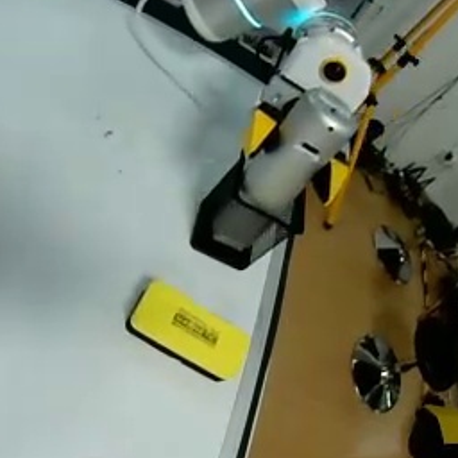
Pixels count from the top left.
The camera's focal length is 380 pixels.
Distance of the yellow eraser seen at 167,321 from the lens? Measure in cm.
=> Roughly 33.2 centimetres
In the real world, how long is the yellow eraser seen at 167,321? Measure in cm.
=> Roughly 11.5 centimetres
